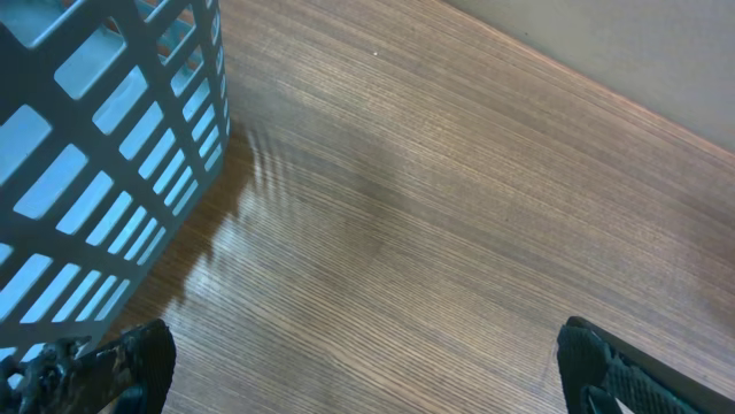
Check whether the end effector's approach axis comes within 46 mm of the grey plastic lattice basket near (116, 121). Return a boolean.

false

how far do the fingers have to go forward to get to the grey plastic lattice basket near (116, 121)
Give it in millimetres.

Approx. 74 mm.

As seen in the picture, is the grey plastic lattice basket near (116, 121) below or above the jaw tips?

Above.

